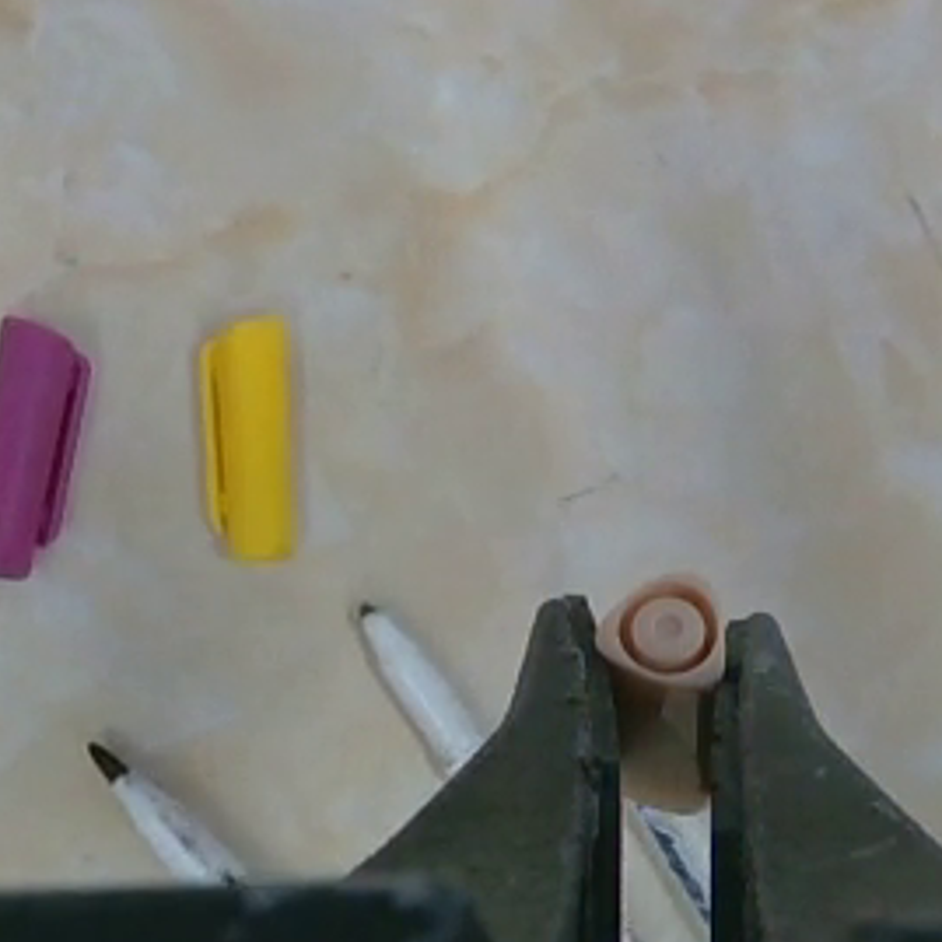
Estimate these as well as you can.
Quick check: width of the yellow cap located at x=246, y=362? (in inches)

Roughly 0.6 inches.

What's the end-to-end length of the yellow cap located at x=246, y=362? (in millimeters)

close to 41 millimeters

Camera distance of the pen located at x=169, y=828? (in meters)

It's 0.221 meters away.

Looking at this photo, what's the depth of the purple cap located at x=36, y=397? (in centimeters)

Looks like 22.1 centimeters.

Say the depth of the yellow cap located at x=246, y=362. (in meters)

It's roughly 0.234 meters from the lens.

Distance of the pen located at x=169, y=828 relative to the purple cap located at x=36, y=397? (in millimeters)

Around 73 millimeters, point to point.

